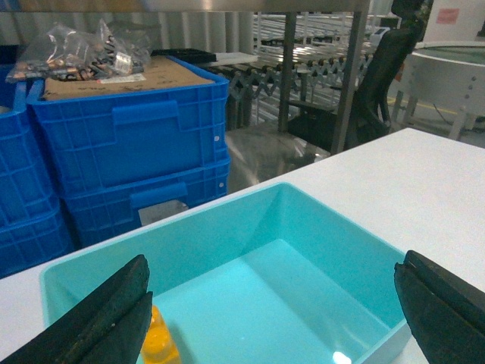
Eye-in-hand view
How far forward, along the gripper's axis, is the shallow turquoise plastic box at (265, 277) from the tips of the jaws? 223mm
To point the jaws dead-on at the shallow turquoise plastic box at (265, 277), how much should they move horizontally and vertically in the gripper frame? right: 15mm and down: 246mm
